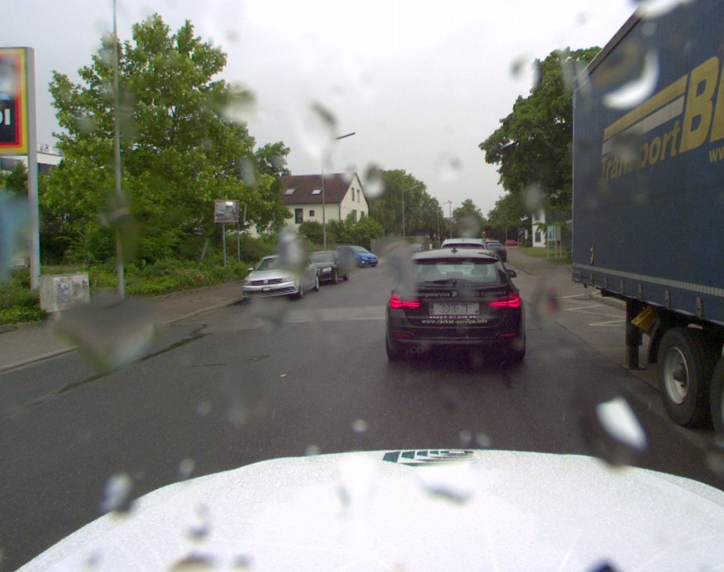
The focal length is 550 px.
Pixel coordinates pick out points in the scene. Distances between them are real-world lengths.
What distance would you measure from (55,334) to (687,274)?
37.5 feet

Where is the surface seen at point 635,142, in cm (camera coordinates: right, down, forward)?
(270, -139, 507)

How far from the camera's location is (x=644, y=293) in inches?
189

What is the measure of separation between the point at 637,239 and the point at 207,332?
829 centimetres

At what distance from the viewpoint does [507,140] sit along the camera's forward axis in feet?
97.0

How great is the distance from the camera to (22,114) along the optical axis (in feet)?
44.4

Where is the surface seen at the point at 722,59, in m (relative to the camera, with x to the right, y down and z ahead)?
(2.44, -1.50, 3.38)

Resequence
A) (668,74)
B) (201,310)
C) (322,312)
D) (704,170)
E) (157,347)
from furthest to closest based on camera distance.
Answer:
(201,310), (322,312), (157,347), (668,74), (704,170)

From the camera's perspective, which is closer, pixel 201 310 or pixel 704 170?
pixel 704 170

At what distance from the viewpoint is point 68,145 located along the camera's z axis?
23.9m

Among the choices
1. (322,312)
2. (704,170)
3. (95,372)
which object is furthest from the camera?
(322,312)

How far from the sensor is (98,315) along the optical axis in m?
14.1

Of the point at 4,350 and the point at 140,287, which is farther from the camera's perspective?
the point at 140,287

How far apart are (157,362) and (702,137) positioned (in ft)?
23.6

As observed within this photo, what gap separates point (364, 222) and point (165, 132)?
3701 centimetres

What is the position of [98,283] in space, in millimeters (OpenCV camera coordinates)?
(-7127, -154, 16177)

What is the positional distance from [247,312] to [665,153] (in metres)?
11.2

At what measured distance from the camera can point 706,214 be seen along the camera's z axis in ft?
12.0

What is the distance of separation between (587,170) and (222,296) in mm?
13934

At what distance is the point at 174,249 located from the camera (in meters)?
23.0

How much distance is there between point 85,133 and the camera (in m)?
23.2

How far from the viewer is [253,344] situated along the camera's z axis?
911 cm
